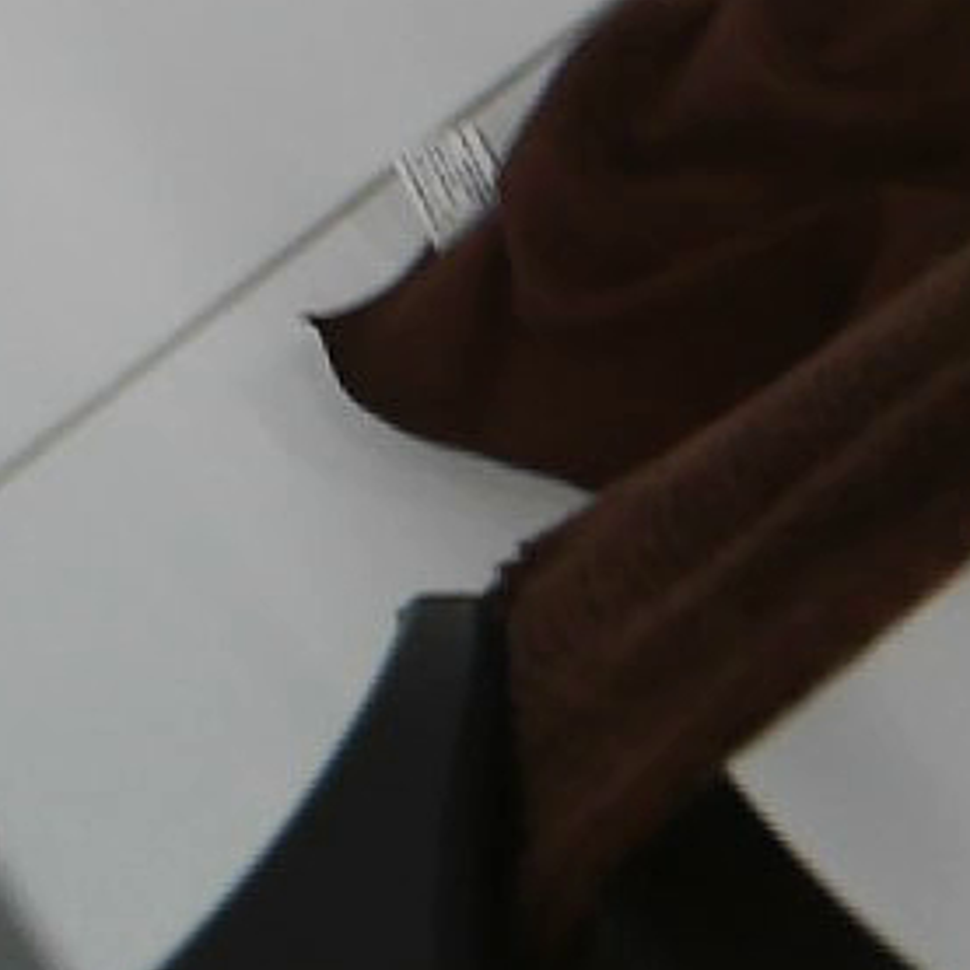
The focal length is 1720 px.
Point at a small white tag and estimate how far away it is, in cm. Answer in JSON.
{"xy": [446, 180], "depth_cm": 50.6}
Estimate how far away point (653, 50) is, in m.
0.501
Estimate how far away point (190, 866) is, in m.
0.461
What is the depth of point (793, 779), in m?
0.438
